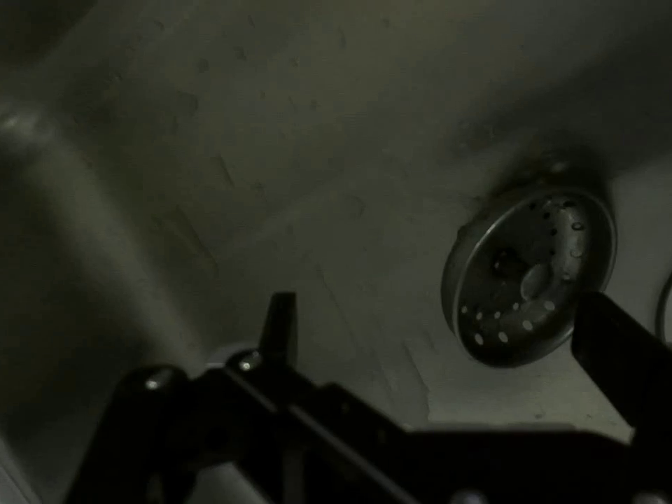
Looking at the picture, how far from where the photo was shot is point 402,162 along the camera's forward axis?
0.815ft

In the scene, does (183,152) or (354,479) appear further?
(183,152)

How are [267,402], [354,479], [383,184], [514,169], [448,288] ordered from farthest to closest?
1. [383,184]
2. [514,169]
3. [448,288]
4. [267,402]
5. [354,479]

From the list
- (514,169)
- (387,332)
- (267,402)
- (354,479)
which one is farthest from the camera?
(387,332)

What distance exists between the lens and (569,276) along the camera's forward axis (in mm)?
219

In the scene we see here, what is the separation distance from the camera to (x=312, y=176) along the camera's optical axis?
0.894 feet

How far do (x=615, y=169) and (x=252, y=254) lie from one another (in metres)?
0.196

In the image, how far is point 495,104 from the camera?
221 millimetres

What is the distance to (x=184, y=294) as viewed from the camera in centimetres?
34.7

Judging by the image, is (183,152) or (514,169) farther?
(183,152)

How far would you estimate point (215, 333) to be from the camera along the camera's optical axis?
1.146 feet

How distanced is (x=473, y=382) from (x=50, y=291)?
26.3cm

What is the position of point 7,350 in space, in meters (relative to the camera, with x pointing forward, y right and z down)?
(0.300, -0.191, 0.057)

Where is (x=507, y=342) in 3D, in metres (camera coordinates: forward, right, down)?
(0.218, 0.073, 0.039)

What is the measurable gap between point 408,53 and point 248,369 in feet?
0.554

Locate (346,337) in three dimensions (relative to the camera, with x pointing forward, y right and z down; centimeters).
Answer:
(30.6, 0.6, 5.1)

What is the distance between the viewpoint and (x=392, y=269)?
275mm

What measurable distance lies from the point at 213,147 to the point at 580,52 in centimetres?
18.9

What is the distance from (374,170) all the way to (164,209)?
14.6cm

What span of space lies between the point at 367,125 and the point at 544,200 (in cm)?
9.1

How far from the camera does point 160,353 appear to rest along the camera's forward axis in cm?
35.8

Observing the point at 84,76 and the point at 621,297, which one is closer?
the point at 621,297

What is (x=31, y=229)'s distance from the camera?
12.72 inches
